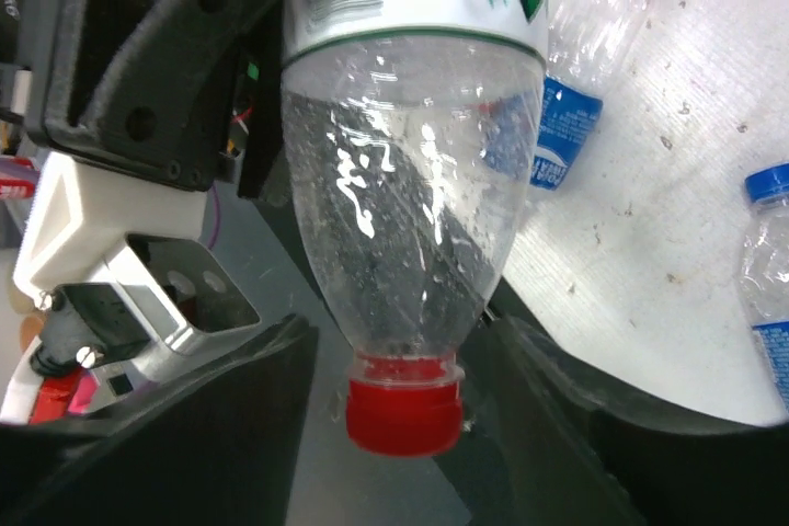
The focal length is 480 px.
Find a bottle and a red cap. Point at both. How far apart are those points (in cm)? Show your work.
Bottle: at (399, 65), depth ≈ 10.4 cm
Red cap: at (402, 419), depth ≈ 11.5 cm
Gap across the image ≈ 8.1 cm
Depth gap = 11.5 − 10.4 = 1.1 cm
Distance = √(gap across the image² + depth gap²) = √(8.1² + 1.1²) = 8.2 cm
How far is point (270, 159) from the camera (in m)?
0.161
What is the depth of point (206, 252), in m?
0.166
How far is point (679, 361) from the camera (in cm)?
34.0
